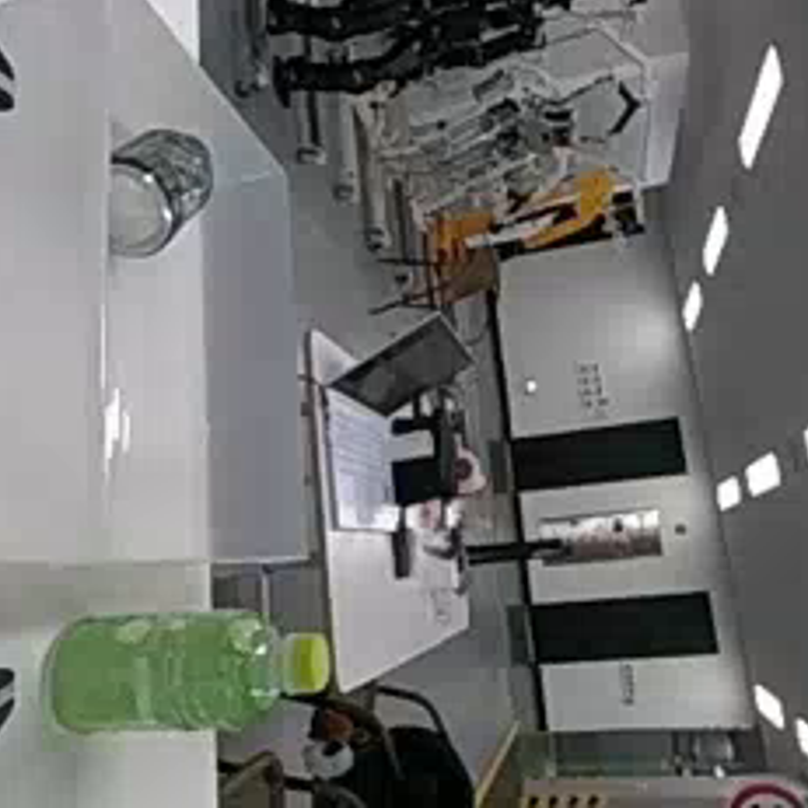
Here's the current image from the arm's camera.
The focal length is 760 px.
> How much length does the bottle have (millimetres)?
155 millimeters
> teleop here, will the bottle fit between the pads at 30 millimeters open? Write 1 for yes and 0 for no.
0
